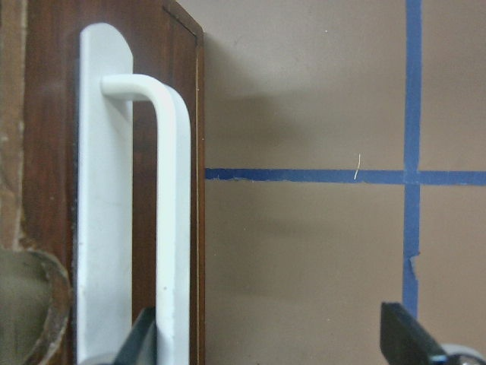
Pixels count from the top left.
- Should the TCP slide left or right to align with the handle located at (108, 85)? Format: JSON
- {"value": "left"}
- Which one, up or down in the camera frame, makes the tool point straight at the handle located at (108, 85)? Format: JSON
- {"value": "up"}
